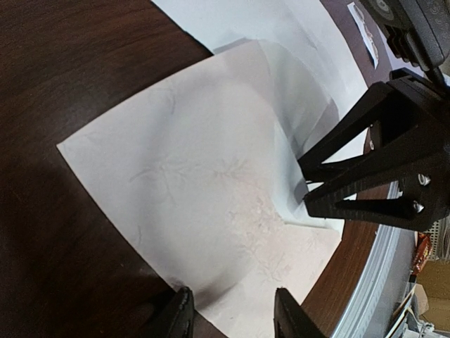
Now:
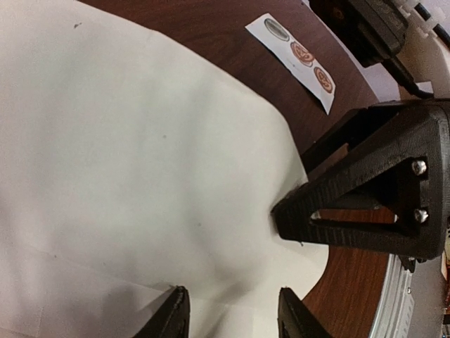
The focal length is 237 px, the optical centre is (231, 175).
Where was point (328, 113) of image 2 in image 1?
[375, 68]
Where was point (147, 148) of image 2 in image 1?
[328, 36]
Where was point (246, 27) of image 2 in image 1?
[347, 5]
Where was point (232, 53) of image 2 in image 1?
[345, 16]
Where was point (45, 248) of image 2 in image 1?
[308, 45]
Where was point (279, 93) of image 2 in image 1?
[360, 45]
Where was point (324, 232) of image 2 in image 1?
moved
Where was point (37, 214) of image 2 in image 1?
[305, 31]
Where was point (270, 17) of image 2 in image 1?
[354, 4]
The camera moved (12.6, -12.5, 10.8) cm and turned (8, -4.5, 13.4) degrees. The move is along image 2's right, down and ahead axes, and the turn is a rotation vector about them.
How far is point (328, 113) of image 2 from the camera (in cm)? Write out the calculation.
Match in image 1: (375, 68)
Lens distortion: too large to triangulate
Depth by eye ≈ 21.3 cm
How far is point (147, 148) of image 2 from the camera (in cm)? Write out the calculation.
Match in image 1: (328, 36)
Lens distortion: too large to triangulate
Depth by eye ≈ 10.9 cm
